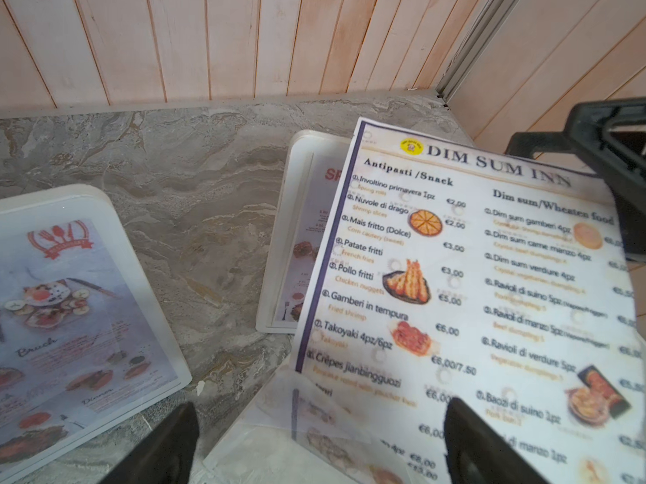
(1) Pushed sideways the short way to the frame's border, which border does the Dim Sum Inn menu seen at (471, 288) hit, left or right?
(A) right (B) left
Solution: (A)
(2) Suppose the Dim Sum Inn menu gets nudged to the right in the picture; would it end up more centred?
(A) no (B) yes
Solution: (A)
